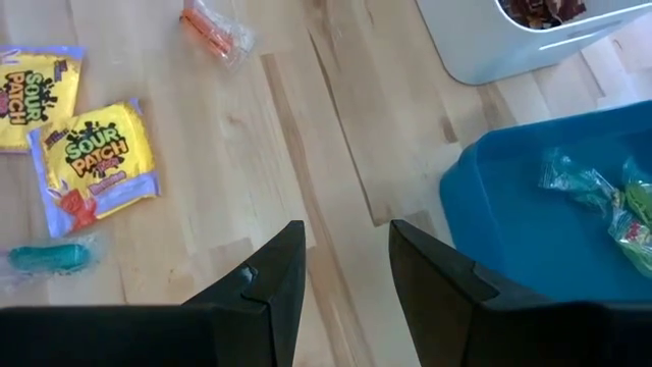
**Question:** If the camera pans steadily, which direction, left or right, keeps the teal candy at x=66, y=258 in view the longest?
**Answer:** Left

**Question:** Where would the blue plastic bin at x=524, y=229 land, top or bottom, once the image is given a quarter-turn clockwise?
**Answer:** Bottom

